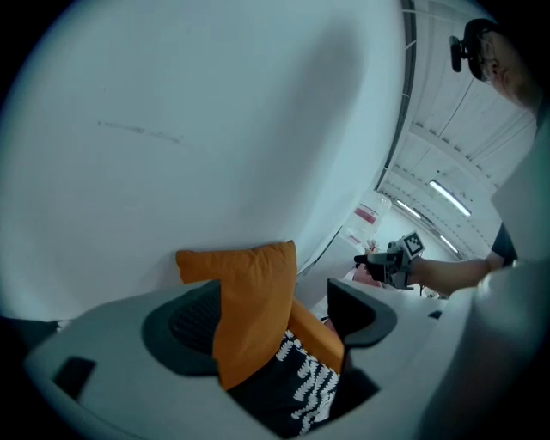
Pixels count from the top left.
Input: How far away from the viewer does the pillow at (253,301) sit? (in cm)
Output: 26.9
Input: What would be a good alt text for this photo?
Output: A wide-angle gripper view of cushions against a pale wall, with a person holding a device at the right.
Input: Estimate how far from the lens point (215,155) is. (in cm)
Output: 16.1
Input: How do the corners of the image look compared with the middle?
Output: Dark, with heavy fisheye vignetting
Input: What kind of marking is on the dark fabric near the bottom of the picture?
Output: A white leaf-like or zigzag pattern
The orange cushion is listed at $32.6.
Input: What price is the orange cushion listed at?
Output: $32.6
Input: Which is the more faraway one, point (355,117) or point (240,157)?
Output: point (355,117)
